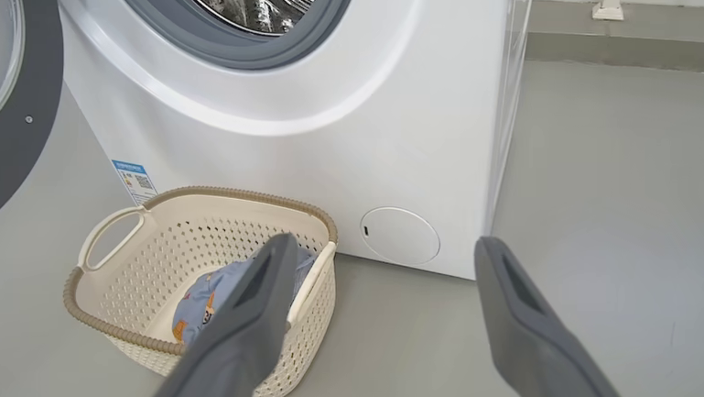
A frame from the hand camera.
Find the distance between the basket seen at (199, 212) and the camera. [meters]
Somewhere near 0.63 meters.
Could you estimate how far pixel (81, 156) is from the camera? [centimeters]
96 centimeters, roughly.
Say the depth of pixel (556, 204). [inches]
Somewhere near 27 inches.
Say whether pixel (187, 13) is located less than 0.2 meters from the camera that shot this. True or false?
False.
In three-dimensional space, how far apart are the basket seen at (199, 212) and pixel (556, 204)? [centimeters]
Somewhere around 53 centimeters.
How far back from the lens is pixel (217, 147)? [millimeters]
It's about 587 millimeters away.
